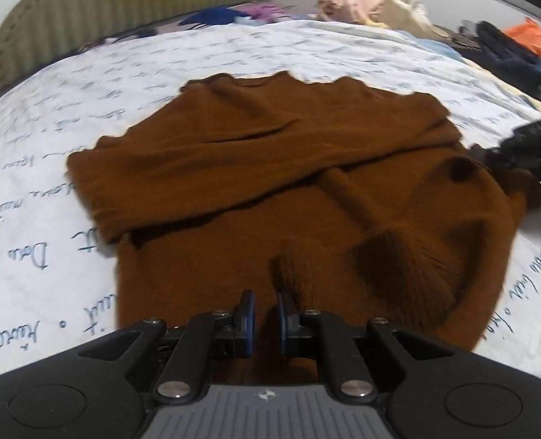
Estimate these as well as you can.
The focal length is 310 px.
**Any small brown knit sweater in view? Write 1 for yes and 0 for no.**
1

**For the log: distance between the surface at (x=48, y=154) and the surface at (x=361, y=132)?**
About 332 mm.

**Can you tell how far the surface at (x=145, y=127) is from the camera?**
About 306 mm.

